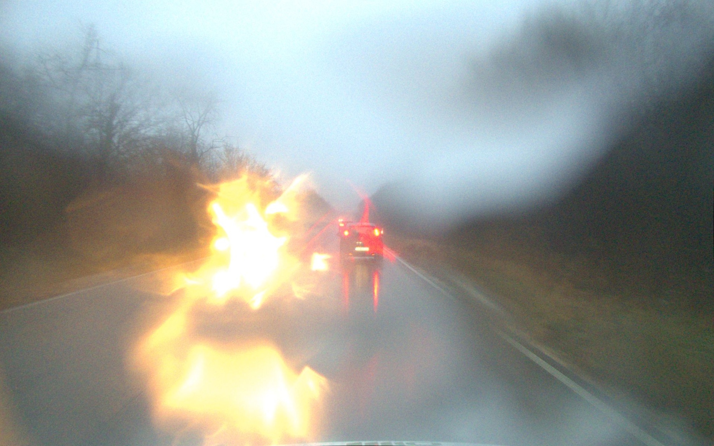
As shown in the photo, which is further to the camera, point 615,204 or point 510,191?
point 510,191

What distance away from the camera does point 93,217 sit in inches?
912

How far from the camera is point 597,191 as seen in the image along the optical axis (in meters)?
15.5

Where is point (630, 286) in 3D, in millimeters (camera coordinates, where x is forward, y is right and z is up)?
(15115, 6748, -1614)

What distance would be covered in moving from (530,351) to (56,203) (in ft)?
60.8

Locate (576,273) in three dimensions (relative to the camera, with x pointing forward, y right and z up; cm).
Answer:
(1688, 601, -146)

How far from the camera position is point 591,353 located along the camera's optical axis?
6.93 metres

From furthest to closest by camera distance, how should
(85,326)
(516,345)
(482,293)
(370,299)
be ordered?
1. (370,299)
2. (482,293)
3. (85,326)
4. (516,345)

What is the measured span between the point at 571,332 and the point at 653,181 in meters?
6.43

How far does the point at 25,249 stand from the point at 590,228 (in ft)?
54.4

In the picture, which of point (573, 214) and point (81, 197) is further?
point (81, 197)

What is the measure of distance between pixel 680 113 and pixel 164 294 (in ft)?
38.7

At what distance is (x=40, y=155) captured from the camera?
63.7 ft

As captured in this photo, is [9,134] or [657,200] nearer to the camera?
[657,200]

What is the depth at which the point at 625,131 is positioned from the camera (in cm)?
1538

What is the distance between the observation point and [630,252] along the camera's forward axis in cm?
1530

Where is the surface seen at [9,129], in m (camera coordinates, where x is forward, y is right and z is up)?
(19.57, -11.52, 2.78)

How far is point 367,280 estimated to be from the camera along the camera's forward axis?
71.7 ft

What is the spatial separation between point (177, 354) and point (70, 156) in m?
20.0

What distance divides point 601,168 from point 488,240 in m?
15.0

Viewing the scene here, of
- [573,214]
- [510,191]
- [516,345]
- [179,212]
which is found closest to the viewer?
[516,345]

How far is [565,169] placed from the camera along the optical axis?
61.4 feet

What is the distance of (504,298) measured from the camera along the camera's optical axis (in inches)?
442
